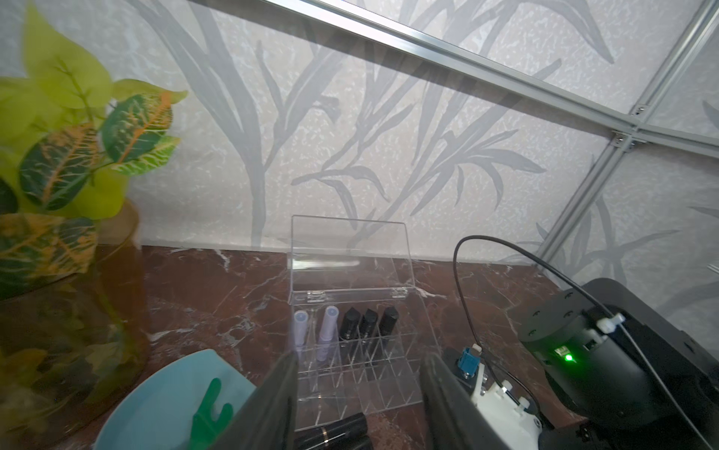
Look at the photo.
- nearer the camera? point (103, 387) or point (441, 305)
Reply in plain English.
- Depth-wise, of point (103, 387) and point (441, 305), the nearer is point (103, 387).
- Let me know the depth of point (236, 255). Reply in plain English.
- Looking through the camera, point (236, 255) is about 467 mm away.
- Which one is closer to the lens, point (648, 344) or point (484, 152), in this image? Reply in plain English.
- In the comparison between point (648, 344) and point (484, 152), the closer to the camera is point (648, 344).
